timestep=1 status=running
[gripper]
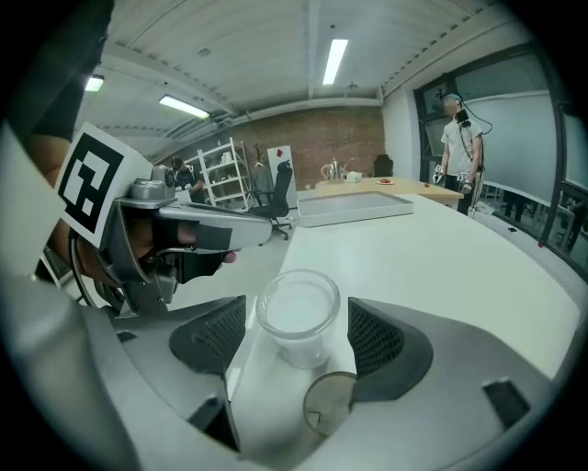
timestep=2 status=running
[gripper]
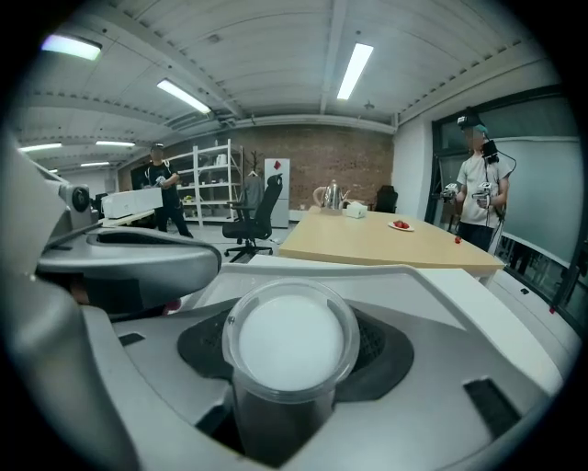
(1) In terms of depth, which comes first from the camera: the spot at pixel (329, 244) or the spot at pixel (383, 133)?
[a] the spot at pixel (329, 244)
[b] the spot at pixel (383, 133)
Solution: a
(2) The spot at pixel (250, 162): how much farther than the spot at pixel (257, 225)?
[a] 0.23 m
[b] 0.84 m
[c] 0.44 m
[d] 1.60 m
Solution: d
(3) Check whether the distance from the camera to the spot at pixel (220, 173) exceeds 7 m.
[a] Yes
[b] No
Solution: b
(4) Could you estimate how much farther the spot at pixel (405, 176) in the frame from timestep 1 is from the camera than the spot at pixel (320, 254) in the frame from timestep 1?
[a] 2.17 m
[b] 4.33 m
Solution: a
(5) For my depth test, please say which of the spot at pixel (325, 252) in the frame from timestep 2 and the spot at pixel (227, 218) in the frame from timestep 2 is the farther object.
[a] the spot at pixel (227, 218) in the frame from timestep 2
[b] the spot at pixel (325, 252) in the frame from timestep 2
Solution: a
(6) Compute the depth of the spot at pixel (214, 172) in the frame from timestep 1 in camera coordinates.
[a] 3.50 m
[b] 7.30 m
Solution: a
